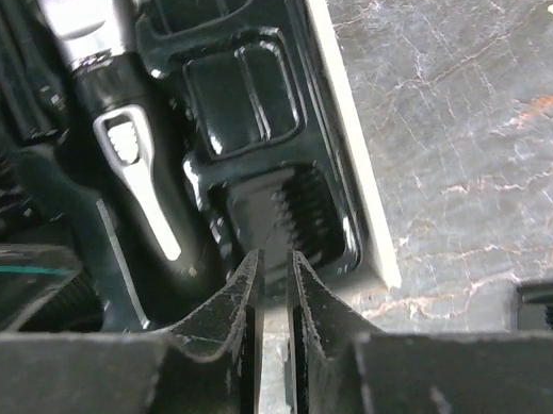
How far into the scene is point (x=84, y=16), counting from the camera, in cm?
Roughly 18.1 centimeters.
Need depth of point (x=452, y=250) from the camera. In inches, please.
Depth: 9.9 inches.
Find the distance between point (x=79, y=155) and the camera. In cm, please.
The depth is 19.8 centimeters.
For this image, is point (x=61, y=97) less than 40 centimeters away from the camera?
yep
